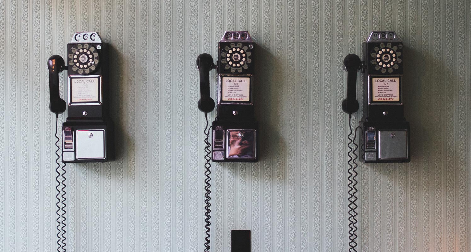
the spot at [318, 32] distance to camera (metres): 1.6
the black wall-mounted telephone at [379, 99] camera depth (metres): 1.6
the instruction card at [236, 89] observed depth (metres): 1.6
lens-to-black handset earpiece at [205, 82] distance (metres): 1.5
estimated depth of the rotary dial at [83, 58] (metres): 1.6
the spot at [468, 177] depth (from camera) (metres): 1.6
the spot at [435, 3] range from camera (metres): 1.6
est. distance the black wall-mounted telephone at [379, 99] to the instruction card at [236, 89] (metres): 0.5
